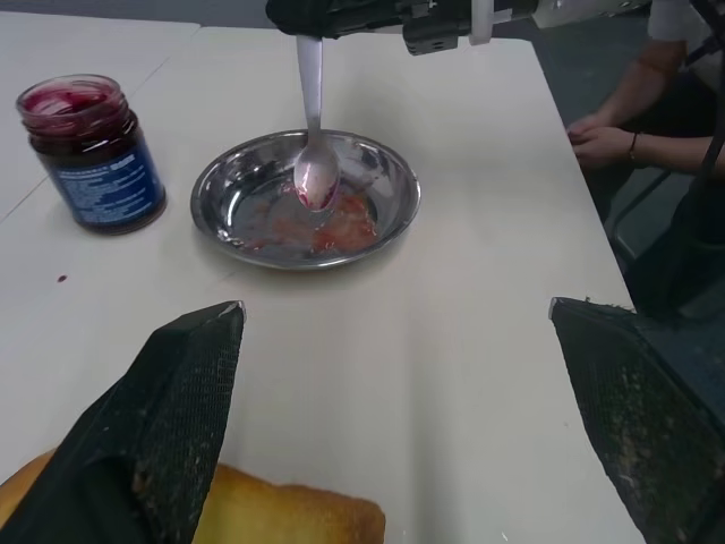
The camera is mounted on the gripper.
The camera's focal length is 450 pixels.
Question: Not the pixel distance, the real one: how far is point 461,422 from the spoon at 308,103? Answer in a sentence.
Answer: It's about 18.4 cm.

Question: Please report the distance between the lens and the spoon at 308,103. Answer in a sentence.
Answer: Its depth is about 24.9 cm.

Question: Which is closer: point 394,312, point 461,422? Answer in a sentence.
Answer: The closer one is point 461,422.

Question: Which is closer: point 683,383, point 459,160? Answer in a sentence.
Answer: Pretty sure it's point 683,383.

Question: Say whether point 381,135 is located less than 20 cm from the camera that shot this. True or false?
Answer: false

Question: Give me the range from the camera to point 414,34. Tell me briefly.
Answer: Close to 22.1 cm.

Question: What depth would a depth sensor at the camera report for point 437,315? Tell me briefly.
Answer: Depth: 23.7 cm.

Question: Could you tell me how far apart point 381,135 and point 437,315 really are? Answer in a sentence.
Answer: They're about 18.4 cm apart.

